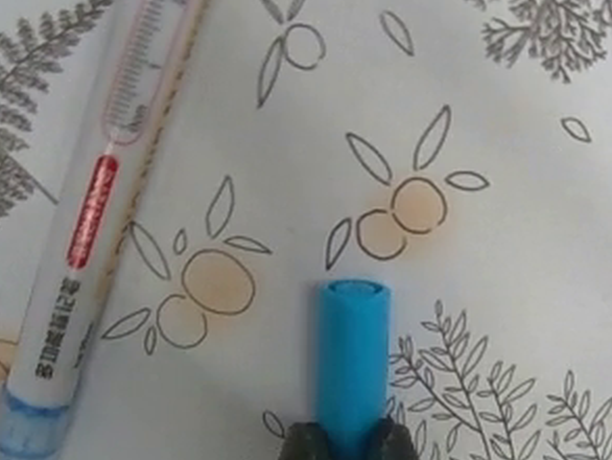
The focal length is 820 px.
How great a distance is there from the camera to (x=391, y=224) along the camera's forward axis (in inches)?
5.50

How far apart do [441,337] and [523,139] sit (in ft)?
0.12

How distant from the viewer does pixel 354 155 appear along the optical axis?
0.14m

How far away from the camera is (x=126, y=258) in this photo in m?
0.14

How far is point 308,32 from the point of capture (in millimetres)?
134

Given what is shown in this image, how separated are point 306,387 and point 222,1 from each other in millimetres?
66

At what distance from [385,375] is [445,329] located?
14 millimetres

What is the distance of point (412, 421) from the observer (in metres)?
0.15

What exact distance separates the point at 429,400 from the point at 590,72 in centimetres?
6.2

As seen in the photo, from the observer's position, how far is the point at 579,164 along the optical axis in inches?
5.35

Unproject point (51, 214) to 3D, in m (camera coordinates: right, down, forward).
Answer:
(-0.043, -0.002, 0.142)

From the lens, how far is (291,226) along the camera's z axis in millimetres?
141

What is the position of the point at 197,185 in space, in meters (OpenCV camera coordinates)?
(-0.018, -0.007, 0.140)

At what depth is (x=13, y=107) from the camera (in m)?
0.14

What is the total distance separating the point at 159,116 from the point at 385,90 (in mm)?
36

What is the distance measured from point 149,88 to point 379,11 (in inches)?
1.47

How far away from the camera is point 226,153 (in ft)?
0.46

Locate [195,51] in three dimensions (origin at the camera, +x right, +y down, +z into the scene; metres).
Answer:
(-0.017, -0.028, 0.135)
